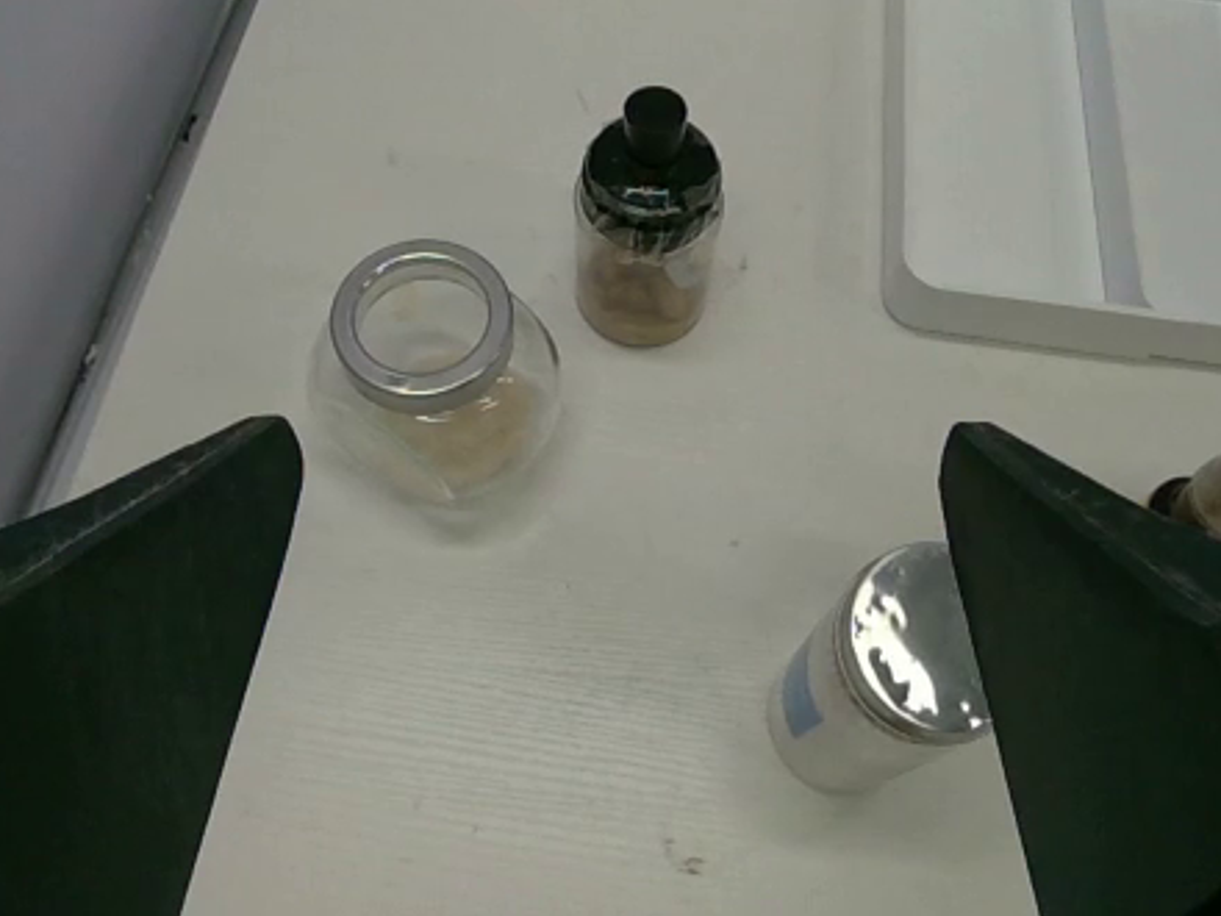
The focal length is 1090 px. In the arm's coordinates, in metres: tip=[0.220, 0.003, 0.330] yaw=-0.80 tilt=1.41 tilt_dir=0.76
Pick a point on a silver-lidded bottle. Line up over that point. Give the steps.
Silver-lidded bottle: at (878, 695)
Spot straight below the gripper: (584, 767)
Error right in the image ≈ 0.081 m
Error up in the image ≈ 0.002 m
Image right, in the arm's axes = (cos(yaw), sin(yaw)) = (cos(-0.80), sin(-0.80)) = (0.697, -0.717)
Image up, in the arm's axes = (-sin(yaw), cos(yaw)) = (0.717, 0.697)
Move = error right * image right + error up * image up = 0.081 * (0.697, -0.717) + 0.002 * (0.717, 0.697) = (0.058, -0.057) m
Goal = tip + move = (0.220, 0.003) + (0.058, -0.057) = (0.278, -0.054) m
Distance to move = sqrt(0.058^2 + (-0.057)^2) = 0.081 m
Lined up before moving (within 0.02 m)? 0.081 >= 0.02, so no
